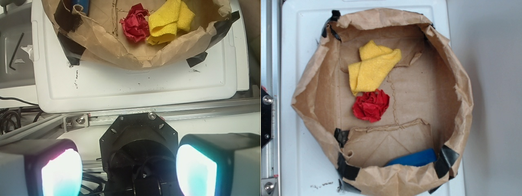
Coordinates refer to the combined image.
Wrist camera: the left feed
Could you estimate how far the surface at (x=195, y=119) is from the camera?
Around 25.7 centimetres.
Could you estimate how far the surface at (x=141, y=54) is from the camera?
Around 24.8 centimetres.
Could you estimate how far the surface at (x=90, y=65) is from the camera?
Around 25.6 centimetres.
